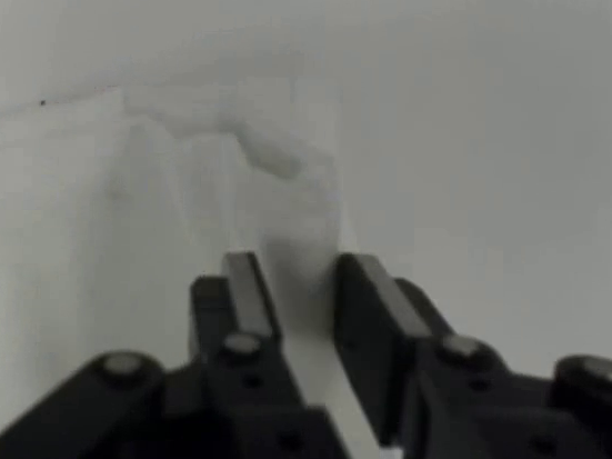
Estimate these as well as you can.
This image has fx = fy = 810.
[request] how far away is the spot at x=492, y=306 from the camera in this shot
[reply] about 297 mm
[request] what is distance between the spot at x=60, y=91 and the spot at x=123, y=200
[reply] about 54 mm
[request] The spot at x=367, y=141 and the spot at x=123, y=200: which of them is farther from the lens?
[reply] the spot at x=367, y=141
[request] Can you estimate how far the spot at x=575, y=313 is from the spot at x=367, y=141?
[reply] about 94 mm
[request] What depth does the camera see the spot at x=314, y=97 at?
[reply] about 272 mm
